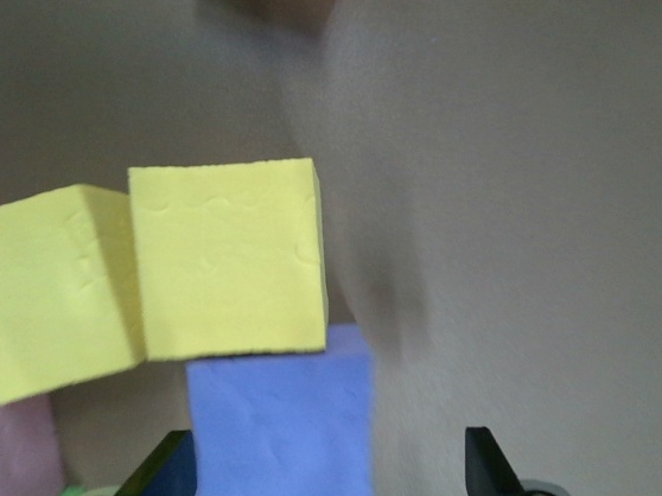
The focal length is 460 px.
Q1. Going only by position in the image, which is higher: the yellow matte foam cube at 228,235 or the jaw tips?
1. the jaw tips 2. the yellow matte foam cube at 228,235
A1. 2. the yellow matte foam cube at 228,235

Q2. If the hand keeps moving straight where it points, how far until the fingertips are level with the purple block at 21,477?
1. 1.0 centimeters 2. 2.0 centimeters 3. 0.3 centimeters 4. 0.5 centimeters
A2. 2. 2.0 centimeters

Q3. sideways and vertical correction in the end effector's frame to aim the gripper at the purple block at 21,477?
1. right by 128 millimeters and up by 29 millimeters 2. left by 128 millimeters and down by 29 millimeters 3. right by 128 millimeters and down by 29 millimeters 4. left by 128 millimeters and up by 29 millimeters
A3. 2. left by 128 millimeters and down by 29 millimeters

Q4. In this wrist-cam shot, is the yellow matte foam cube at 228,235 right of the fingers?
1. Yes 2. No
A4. 2. No

